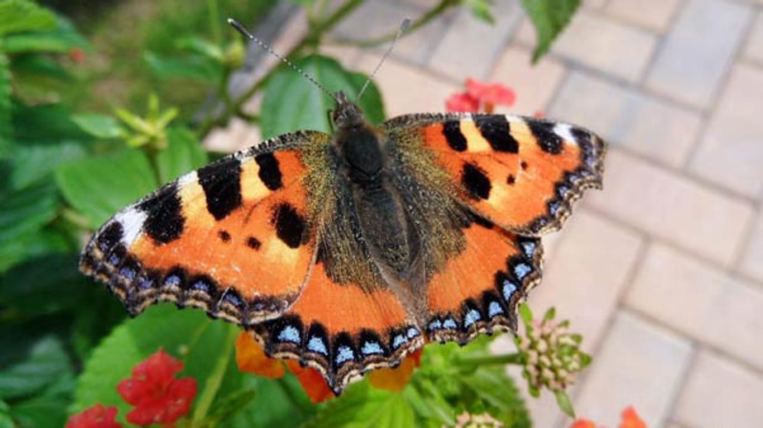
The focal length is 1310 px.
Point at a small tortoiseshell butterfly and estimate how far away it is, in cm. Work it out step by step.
Pixel: (354, 234)
Edge pixels: (84, 272), (599, 184)
Size in pixels = √((599 − 84)² + (272 − 184)²) = 522 px
True size ≈ 4.9 cm
Distance = focal length × true size / size in pixels = 1310 × 4.9 / 522 = 12.3 cm
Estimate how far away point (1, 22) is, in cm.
12.7
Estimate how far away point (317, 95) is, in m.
0.14
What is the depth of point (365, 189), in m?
0.13
